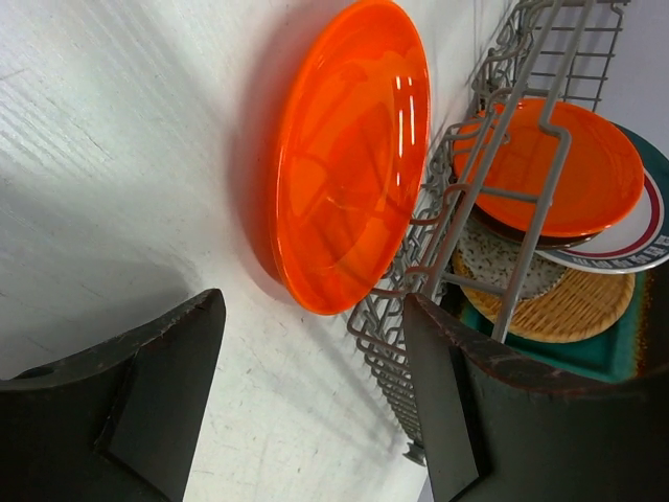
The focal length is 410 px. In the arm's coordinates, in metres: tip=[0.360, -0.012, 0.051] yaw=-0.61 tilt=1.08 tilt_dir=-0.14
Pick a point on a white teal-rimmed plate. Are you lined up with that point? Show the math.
White teal-rimmed plate: at (632, 246)
Spot straight below the gripper: (232, 273)
Offset right in the picture ≈ 0.337 m
Offset up in the picture ≈ -0.086 m (measured parallel to the ground, though from here the point appears above the landing spot)
Picture right, in the arm's axes = (cos(yaw), sin(yaw)) = (cos(-0.61), sin(-0.61)) = (0.820, -0.573)
Picture up, in the arm's axes = (-sin(yaw), cos(yaw)) = (0.573, 0.820)
Move = offset right · picture right + offset up · picture up = 0.337 · (0.820, -0.573) + (-0.086) · (0.573, 0.820) = (0.227, -0.264) m
Target = tip + move = (0.360, -0.012) + (0.227, -0.264) = (0.587, -0.276) m
Length of the move = √(0.227² + (-0.264)²) = 0.348 m
Lined up (within 0.02 m)? 0.348 ≥ 0.02, so no
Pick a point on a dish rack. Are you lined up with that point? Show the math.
Dish rack: at (537, 47)
Spot straight below the gripper: (232, 273)
Offset right in the picture ≈ 0.217 m
Offset up in the picture ≈ 0.081 m
Picture right, in the arm's axes = (cos(yaw), sin(yaw)) = (cos(-0.61), sin(-0.61)) = (0.820, -0.573)
Picture up, in the arm's axes = (-sin(yaw), cos(yaw)) = (0.573, 0.820)
Move = offset right · picture right + offset up · picture up = 0.217 · (0.820, -0.573) + 0.081 · (0.573, 0.820) = (0.224, -0.058) m
Target = tip + move = (0.360, -0.012) + (0.224, -0.058) = (0.584, -0.070) m
Length of the move = √(0.224² + (-0.058)²) = 0.231 m
Lined up (within 0.02 m)? 0.231 ≥ 0.02, so no
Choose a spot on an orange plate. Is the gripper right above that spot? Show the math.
Orange plate: at (351, 149)
Spot straight below the gripper: (232, 273)
Offset right in the picture ≈ 0.085 m
Offset up in the picture ≈ 0.034 m
Picture right, in the arm's axes = (cos(yaw), sin(yaw)) = (cos(-0.61), sin(-0.61)) = (0.820, -0.573)
Picture up, in the arm's axes = (-sin(yaw), cos(yaw)) = (0.573, 0.820)
Move = offset right · picture right + offset up · picture up = 0.085 · (0.820, -0.573) + 0.034 · (0.573, 0.820) = (0.089, -0.021) m
Target = tip + move = (0.360, -0.012) + (0.089, -0.021) = (0.449, -0.033) m
Length of the move = √(0.089² + (-0.021)²) = 0.091 m
Lined up (within 0.02 m)? 0.091 ≥ 0.02, so no
